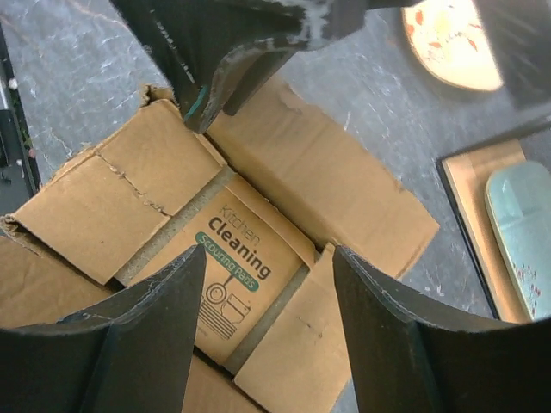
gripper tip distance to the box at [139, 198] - 90 mm
